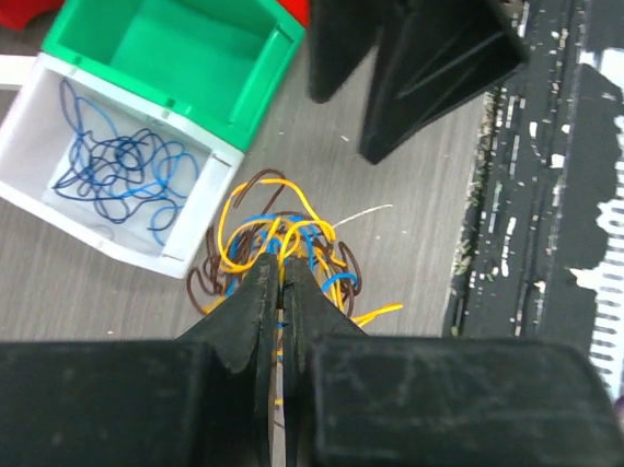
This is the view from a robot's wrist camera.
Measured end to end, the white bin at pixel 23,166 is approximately 18.5 centimeters.
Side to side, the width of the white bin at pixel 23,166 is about 11.8 centimeters.
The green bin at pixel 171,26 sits 45.5 centimeters from the camera.
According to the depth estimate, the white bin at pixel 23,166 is 40.7 centimeters from the camera.
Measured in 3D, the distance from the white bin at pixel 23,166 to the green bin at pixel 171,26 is 18.8 centimeters.
